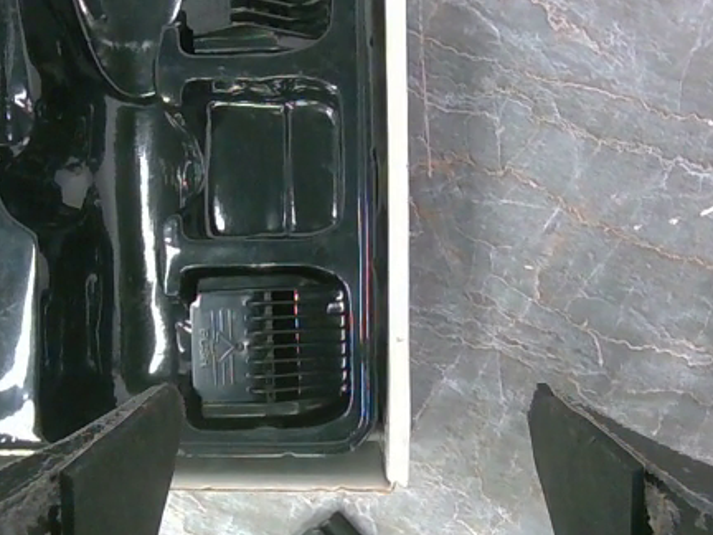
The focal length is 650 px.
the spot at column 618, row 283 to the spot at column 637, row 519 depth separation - 14.6 cm
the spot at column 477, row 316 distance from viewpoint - 25.0 cm
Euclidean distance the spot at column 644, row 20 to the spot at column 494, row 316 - 12.1 cm
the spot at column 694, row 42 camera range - 23.4 cm
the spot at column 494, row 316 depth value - 24.8 cm
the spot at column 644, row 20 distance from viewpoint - 23.9 cm
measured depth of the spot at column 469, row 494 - 24.7 cm
